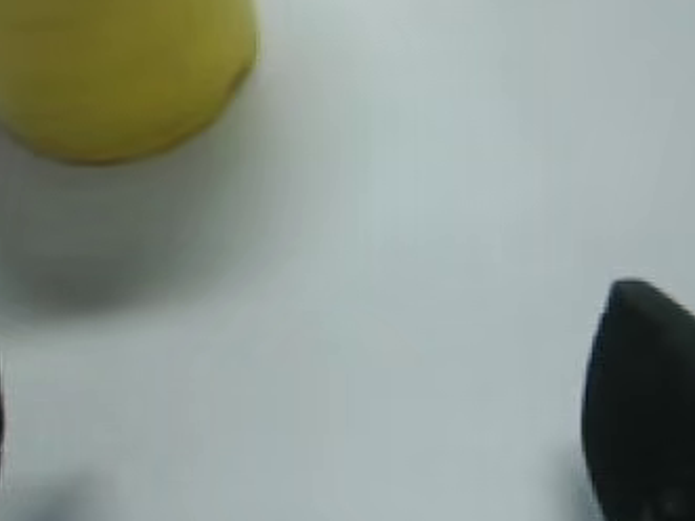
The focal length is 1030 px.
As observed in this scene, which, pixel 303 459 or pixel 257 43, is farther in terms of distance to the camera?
pixel 257 43

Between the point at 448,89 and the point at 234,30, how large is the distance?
0.036 m

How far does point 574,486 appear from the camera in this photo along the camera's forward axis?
0.139 metres

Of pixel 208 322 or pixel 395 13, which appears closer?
pixel 208 322

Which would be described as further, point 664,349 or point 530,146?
point 530,146

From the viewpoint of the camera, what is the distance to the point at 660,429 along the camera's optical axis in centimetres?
10.5

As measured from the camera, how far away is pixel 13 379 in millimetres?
153

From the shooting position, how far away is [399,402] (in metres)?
0.146

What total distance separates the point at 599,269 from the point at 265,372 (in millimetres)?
50

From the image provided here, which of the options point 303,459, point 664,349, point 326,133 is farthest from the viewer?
point 326,133

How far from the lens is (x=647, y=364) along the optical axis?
0.107 m

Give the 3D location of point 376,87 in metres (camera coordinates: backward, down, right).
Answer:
(-0.169, -0.029, 0.005)

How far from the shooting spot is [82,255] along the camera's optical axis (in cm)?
16.1

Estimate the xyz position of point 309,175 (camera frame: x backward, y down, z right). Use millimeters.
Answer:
(-163, -13, -6)

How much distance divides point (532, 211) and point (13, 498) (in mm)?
85

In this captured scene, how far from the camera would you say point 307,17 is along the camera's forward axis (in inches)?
6.97

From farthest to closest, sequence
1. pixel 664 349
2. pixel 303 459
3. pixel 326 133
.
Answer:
pixel 326 133, pixel 303 459, pixel 664 349

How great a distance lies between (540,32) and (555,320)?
51 mm

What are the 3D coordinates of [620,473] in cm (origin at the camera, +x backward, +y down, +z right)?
(-11.6, 2.3, 2.9)

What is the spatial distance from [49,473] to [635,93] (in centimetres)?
10.5

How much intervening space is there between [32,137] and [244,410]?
0.057m

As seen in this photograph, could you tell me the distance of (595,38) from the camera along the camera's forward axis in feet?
0.553

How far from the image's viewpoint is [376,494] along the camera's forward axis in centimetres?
14.1
